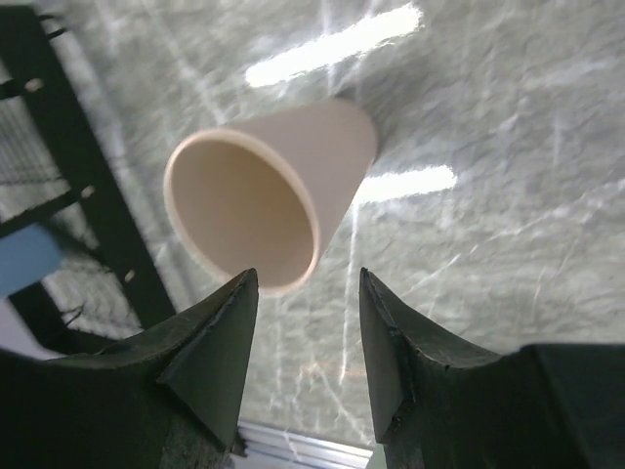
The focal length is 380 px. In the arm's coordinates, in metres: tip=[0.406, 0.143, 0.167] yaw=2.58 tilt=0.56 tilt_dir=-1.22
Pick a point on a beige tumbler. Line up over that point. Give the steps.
Beige tumbler: pixel (261, 190)
Where the gripper would land: (410, 157)
Gap right in the picture ≈ -0.076 m
Gap up in the picture ≈ -0.011 m
Picture right, in the arm's axes = (cos(yaw), sin(yaw)) = (cos(2.58), sin(2.58)) = (-0.846, 0.533)
Picture up, in the arm's axes = (-sin(yaw), cos(yaw)) = (-0.533, -0.846)
Move = gap right × picture right + gap up × picture up = -0.076 × (-0.846, 0.533) + (-0.011) × (-0.533, -0.846) = (0.070, -0.031) m
New position = tip + move = (0.406, 0.143) + (0.070, -0.031) = (0.476, 0.112) m
Length of the move = √(0.070² + (-0.031)²) = 0.077 m
Lined up before moving (within 0.02 m)? 0.077 ≥ 0.02, so no
